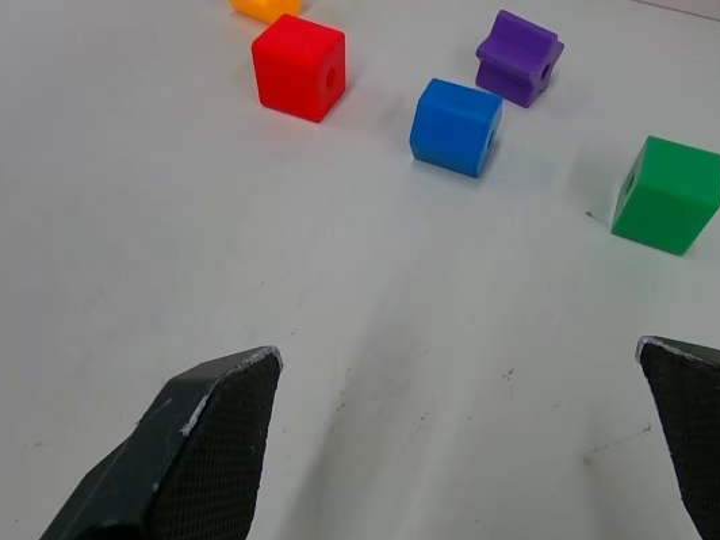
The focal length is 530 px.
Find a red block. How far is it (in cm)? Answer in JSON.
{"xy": [299, 54], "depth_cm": 21.0}
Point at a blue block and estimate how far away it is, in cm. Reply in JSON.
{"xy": [456, 121], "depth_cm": 20.1}
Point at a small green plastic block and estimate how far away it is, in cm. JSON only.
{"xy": [670, 196], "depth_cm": 18.7}
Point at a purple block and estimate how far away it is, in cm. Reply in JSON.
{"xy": [520, 53], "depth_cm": 23.5}
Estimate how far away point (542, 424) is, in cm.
15.8
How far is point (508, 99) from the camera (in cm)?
25.0
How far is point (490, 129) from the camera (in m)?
0.202
